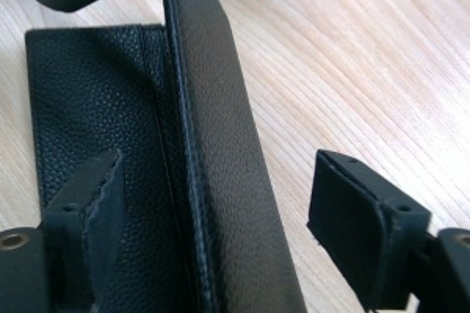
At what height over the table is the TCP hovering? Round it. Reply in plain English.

The tips are 5 centimeters up.

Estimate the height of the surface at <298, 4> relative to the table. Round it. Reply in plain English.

It's 0 centimeters up.

